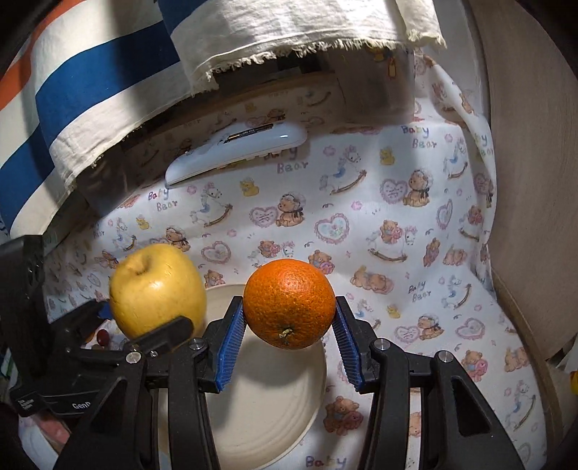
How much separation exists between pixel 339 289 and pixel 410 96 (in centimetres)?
22.0

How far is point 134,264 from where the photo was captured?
14.5 cm

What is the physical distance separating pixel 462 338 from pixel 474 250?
0.122 metres

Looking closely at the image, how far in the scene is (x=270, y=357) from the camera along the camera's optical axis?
0.179 metres

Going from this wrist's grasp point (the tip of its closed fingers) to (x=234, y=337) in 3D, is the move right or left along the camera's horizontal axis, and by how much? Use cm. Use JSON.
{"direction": "left", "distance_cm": 2.5}

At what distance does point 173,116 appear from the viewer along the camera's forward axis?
0.271 meters

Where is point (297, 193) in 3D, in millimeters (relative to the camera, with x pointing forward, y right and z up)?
(202, 8, 47)

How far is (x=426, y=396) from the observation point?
0.056 m

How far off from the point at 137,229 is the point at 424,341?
33.2 centimetres

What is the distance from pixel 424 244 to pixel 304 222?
129 millimetres

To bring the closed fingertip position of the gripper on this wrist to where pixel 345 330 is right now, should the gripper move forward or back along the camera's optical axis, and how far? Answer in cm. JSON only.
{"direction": "back", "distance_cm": 3.9}

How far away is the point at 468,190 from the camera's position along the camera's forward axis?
188 mm

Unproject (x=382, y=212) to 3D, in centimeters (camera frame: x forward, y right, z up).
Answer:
(20.4, 9.2, 3.1)

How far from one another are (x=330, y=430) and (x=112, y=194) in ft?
1.131

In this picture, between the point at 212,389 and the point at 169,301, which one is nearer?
the point at 212,389

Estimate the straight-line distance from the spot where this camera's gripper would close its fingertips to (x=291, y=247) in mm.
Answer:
117

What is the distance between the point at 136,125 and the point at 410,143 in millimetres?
260

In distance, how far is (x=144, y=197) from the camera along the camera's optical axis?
201mm

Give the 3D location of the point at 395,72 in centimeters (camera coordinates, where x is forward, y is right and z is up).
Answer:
(13.5, 9.3, 15.1)

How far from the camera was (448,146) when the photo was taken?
16.6cm

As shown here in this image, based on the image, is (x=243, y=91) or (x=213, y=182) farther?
(x=243, y=91)

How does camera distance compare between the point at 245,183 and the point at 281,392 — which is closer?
the point at 281,392

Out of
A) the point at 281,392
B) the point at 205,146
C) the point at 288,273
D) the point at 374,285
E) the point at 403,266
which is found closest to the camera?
the point at 288,273

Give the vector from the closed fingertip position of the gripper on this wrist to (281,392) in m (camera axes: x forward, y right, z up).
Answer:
(0.023, -0.007, -0.086)

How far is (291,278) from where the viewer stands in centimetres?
10.0

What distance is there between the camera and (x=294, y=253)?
0.245 m

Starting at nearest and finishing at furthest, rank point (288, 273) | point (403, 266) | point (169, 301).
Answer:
point (288, 273)
point (169, 301)
point (403, 266)
